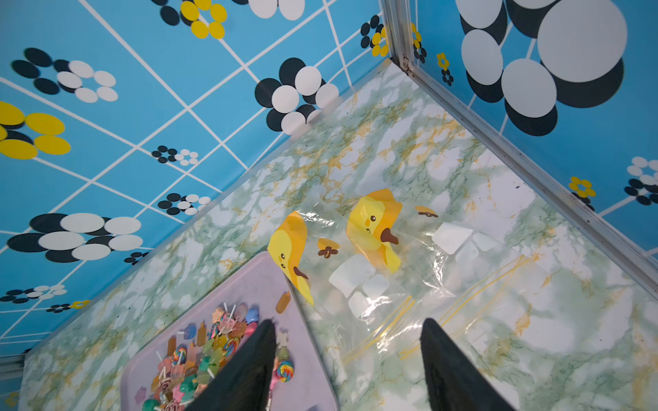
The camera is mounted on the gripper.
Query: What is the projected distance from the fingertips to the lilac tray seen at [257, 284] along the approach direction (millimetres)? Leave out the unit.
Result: 229
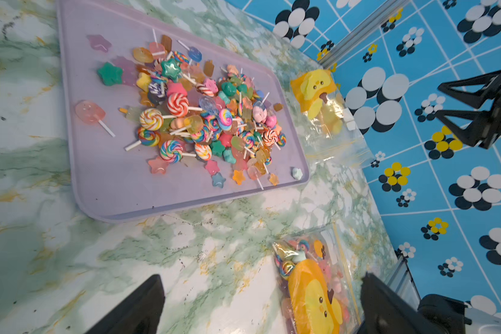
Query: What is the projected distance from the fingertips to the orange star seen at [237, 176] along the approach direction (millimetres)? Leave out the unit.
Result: 218
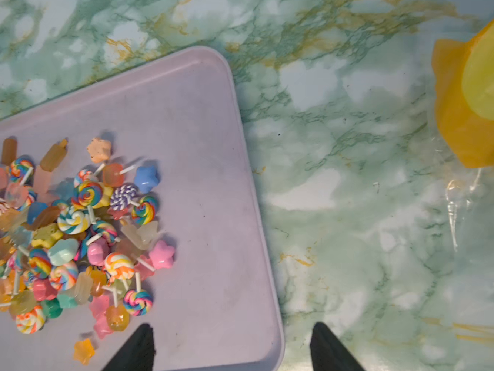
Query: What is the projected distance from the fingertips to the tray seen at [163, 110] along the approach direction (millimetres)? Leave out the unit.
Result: 182
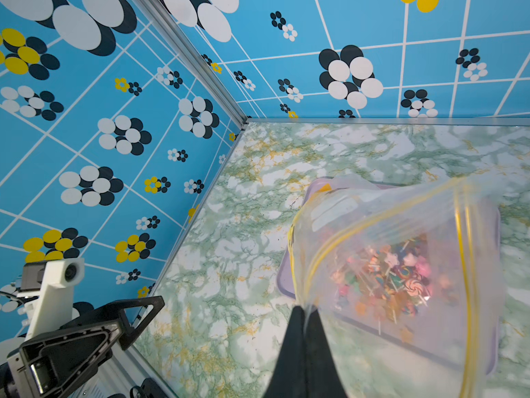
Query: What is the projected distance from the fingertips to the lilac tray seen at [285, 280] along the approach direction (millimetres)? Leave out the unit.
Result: 299
